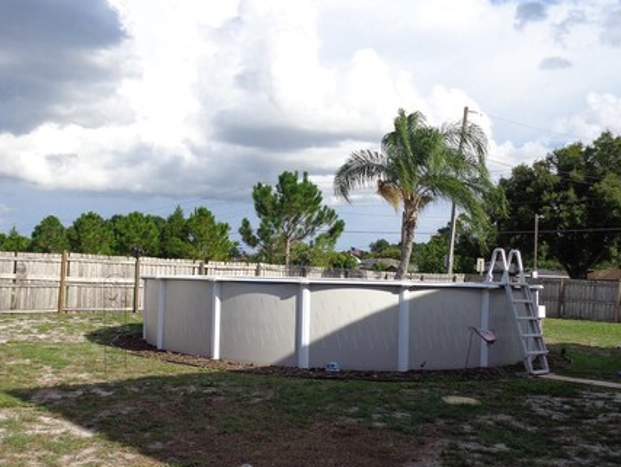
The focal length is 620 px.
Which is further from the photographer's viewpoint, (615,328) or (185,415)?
(615,328)

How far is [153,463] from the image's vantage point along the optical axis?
5193 mm

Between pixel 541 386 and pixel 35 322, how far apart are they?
40.9ft

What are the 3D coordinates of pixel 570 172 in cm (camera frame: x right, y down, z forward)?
(1498, -348, 3653)

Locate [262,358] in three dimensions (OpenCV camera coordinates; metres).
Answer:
(-0.79, 2.06, 10.12)

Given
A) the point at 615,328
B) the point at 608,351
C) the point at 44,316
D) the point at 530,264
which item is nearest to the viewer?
the point at 608,351

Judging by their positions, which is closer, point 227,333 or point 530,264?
point 227,333

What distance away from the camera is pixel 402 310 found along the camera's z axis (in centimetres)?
994

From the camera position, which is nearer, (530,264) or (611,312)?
(611,312)

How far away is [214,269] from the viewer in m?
23.1

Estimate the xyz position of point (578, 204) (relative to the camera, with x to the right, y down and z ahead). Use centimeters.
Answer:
(1509, -161, 3575)

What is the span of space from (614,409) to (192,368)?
6103mm

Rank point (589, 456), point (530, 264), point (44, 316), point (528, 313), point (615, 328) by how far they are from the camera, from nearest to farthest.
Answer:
point (589, 456), point (528, 313), point (44, 316), point (615, 328), point (530, 264)

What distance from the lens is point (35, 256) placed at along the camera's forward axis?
59.7 ft

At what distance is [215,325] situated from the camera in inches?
415

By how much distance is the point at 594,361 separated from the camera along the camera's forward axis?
41.1 ft

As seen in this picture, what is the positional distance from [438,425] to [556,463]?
1.44 metres

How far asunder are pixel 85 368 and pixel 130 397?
7.38 ft

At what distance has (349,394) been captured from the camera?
8.20m

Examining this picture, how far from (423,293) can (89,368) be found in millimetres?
5437

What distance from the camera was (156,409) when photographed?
7064 millimetres

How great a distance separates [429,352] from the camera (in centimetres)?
1023

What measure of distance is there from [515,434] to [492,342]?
3837mm
